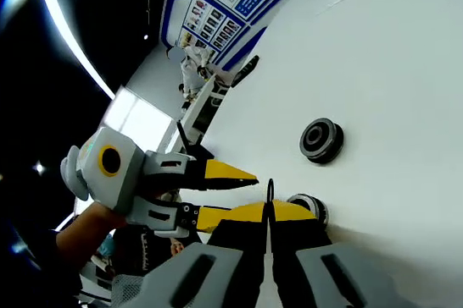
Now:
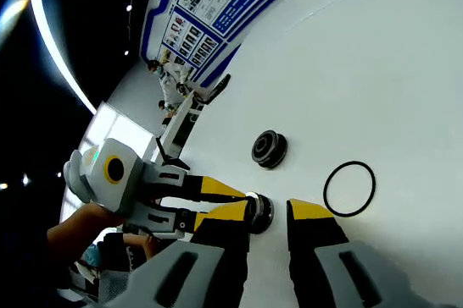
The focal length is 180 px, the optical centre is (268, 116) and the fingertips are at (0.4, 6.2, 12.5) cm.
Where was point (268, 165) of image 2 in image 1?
[321, 160]
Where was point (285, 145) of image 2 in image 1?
[342, 136]
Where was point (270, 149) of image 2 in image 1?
[326, 141]
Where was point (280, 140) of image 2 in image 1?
[337, 131]
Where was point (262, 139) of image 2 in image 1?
[315, 128]
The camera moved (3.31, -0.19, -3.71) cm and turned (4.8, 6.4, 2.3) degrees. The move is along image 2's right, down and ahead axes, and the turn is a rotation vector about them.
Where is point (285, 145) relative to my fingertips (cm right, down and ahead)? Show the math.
In image 1: (342, 136)
Lens distortion: too large to triangulate
Estimated depth ≈ 19.6 cm
Right of the camera = (x - centre x) * depth / focal length = (285 - 268) * 19.6 / 180 = 1.9 cm
Down from the camera = (y - centre y) * depth / focal length = (145 - 116) * 19.6 / 180 = 3.2 cm
Offset = (right, down, depth) - fingertips = (1.9, 3.2, 19.6) - (0.4, 6.2, 12.5) = (1.5, -3.0, 7.1) cm
Would the fingertips close on that exact spot? no
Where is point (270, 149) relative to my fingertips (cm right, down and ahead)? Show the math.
In image 1: (326, 141)
Lens distortion: too large to triangulate
Estimated depth ≈ 18.9 cm
Right of the camera = (x - centre x) * depth / focal length = (270 - 268) * 18.9 / 180 = 0.2 cm
Down from the camera = (y - centre y) * depth / focal length = (149 - 116) * 18.9 / 180 = 3.5 cm
Offset = (right, down, depth) - fingertips = (0.2, 3.5, 18.9) - (0.4, 6.2, 12.5) = (-0.2, -2.7, 6.4) cm
Would the fingertips close on that exact spot? no
